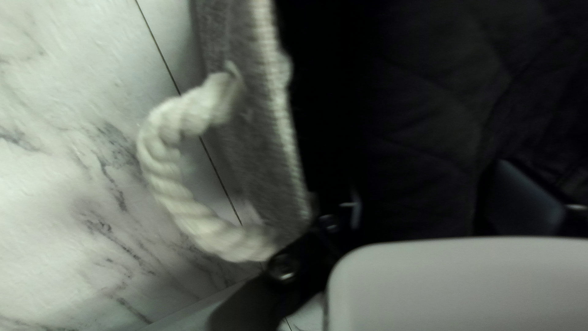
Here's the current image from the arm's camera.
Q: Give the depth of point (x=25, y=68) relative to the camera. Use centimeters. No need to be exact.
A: 16 centimeters, roughly.
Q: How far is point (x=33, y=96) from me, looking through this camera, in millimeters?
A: Looks like 167 millimeters.
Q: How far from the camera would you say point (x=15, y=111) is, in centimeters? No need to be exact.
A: Close to 17 centimeters.
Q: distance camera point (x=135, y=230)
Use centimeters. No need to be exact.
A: About 23 centimeters.
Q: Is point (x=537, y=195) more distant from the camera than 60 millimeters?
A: yes
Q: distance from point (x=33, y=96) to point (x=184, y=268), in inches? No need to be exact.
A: 6 inches
